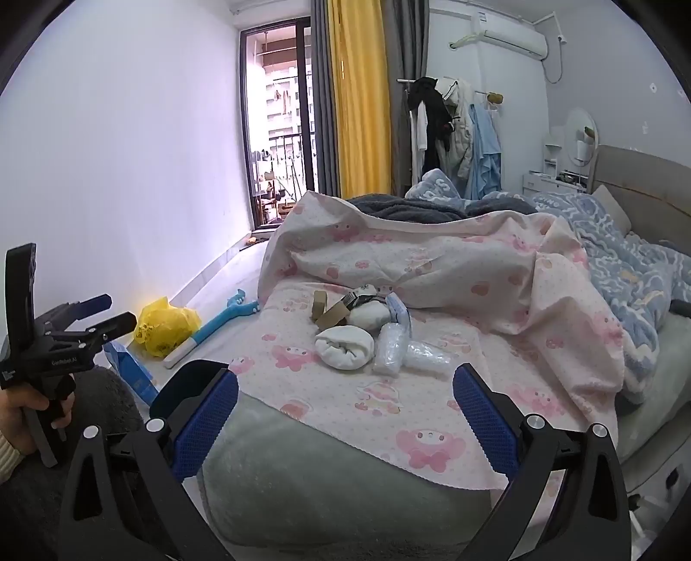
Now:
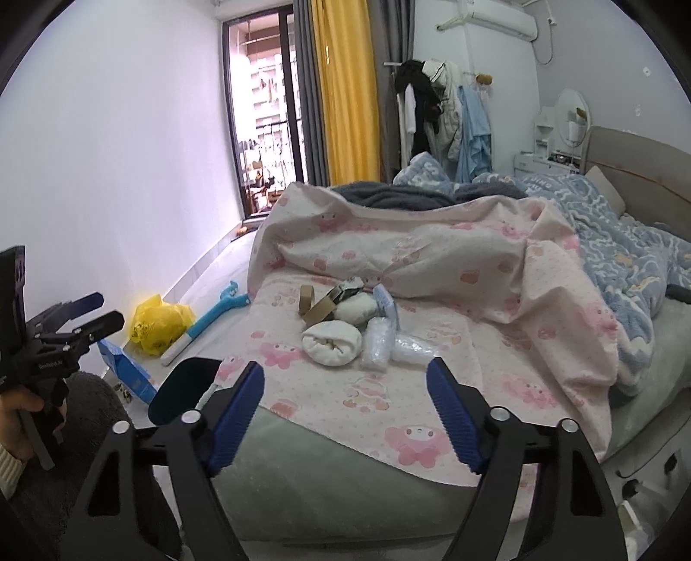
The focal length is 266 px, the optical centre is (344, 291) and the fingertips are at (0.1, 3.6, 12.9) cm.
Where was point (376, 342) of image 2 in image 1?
[389, 347]
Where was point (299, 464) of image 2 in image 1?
[308, 466]
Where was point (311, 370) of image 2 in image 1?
[323, 372]
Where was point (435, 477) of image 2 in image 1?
[445, 480]
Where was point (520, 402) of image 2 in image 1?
[529, 409]
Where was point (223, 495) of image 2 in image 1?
[222, 496]
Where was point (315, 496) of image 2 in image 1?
[321, 499]
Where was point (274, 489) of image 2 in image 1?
[279, 490]
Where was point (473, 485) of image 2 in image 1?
[493, 489]
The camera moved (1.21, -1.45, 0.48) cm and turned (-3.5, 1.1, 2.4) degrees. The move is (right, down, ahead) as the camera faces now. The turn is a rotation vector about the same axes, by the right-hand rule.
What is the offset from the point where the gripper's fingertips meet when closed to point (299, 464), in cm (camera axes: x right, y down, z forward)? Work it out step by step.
Same point in image 1: (308, 466)
Lens distortion: too large to triangulate
Depth by eye ~ 22.2 cm
Right of the camera ~ -4.4 cm
Down from the camera ~ 17.4 cm
Offset = (right, down, depth) - fingertips = (-4.4, 17.4, 22.2) - (0.1, 3.6, 12.9) = (-4.5, 13.8, 9.3) cm
Between the fingers? no
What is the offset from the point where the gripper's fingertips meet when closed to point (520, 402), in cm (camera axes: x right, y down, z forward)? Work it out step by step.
Same point in image 1: (529, 409)
Lens distortion: too large to triangulate
Depth by eye ~ 23.8 cm
Right of the camera ~ 20.4 cm
Down from the camera ~ 12.9 cm
Offset = (right, down, depth) - fingertips = (20.4, 12.9, 23.8) - (0.1, 3.6, 12.9) = (20.3, 9.3, 10.9) cm
Between the fingers? no
